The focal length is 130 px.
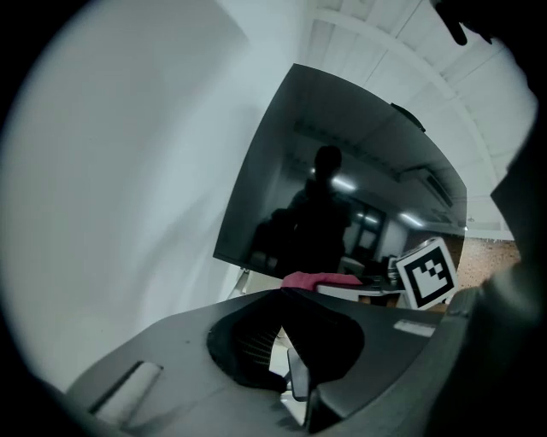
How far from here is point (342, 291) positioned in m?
0.15

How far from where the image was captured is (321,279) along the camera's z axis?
0.642ft

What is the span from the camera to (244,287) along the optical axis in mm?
1732

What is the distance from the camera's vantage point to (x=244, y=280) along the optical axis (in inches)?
73.74

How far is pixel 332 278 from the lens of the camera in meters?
0.19

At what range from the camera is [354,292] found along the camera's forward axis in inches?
5.46

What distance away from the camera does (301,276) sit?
8.57 inches

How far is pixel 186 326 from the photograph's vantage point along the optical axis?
52mm
